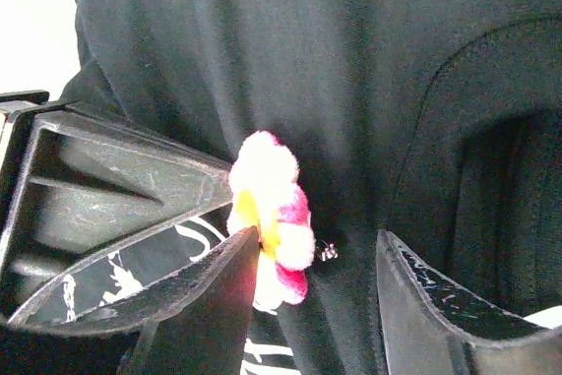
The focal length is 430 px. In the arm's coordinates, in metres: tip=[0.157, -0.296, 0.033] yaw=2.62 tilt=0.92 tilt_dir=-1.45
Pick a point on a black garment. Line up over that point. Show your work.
Black garment: at (412, 61)
Where the gripper would land: (317, 239)
Gap right in the picture ≈ 0.028 m
Gap up in the picture ≈ 0.059 m
Picture right, in the arm's axes = (cos(yaw), sin(yaw)) = (cos(2.62), sin(2.62)) = (-0.867, 0.498)
Picture up, in the arm's axes = (-sin(yaw), cos(yaw)) = (-0.498, -0.867)
Move = gap right × picture right + gap up × picture up = 0.028 × (-0.867, 0.498) + 0.059 × (-0.498, -0.867) = (-0.054, -0.037) m
Goal = tip + move = (0.157, -0.296) + (-0.054, -0.037) = (0.103, -0.333) m
Distance to move = √((-0.054)² + (-0.037)²) = 0.065 m
Lined up before the move (within 0.02 m)? 0.065 ≥ 0.02, so no
